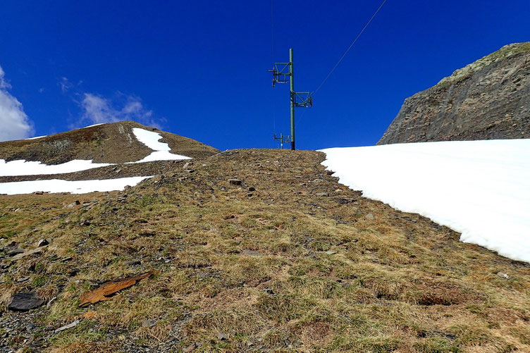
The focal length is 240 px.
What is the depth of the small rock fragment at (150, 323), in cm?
389.5
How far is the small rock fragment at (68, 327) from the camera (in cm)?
385.4
